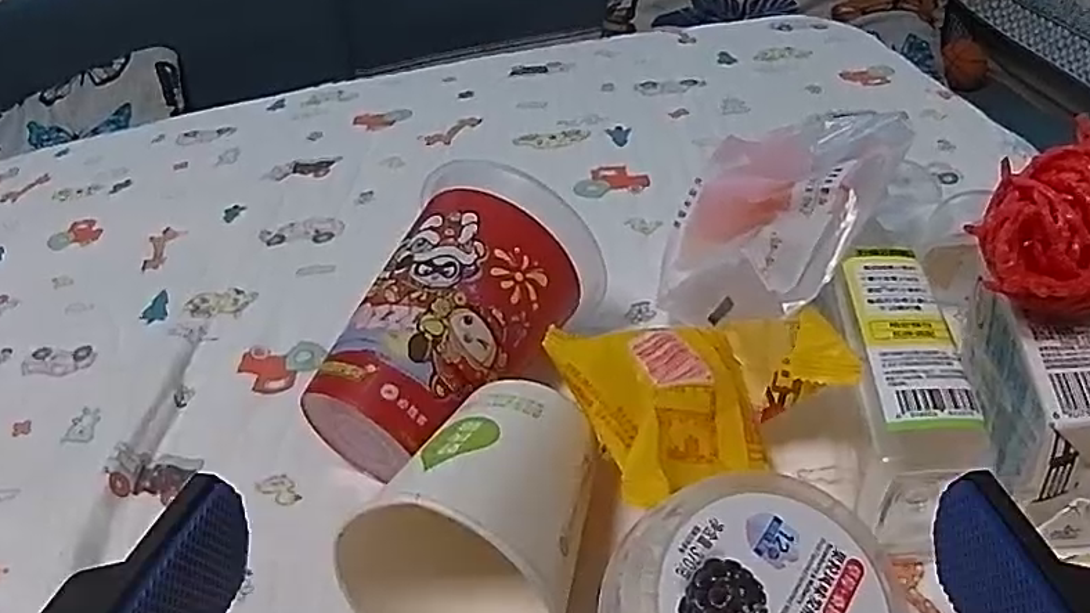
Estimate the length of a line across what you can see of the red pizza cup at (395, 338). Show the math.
Physical size ~ 12.9 cm
Endpoints: (305, 413), (563, 200)
Size in the image = sqrt((563 - 305)**2 + (413 - 200)**2) = 335 px
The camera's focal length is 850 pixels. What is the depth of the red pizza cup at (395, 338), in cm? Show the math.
Depth = focal length * physical size / size in the image = 850 * 12.9 / 335 = 32.7 cm
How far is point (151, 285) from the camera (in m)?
0.459
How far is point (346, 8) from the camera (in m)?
1.375
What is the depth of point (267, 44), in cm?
137.5
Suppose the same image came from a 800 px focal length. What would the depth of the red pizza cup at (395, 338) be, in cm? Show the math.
Depth = focal length * physical size / size in the image = 800 * 12.9 / 335 = 30.8 cm
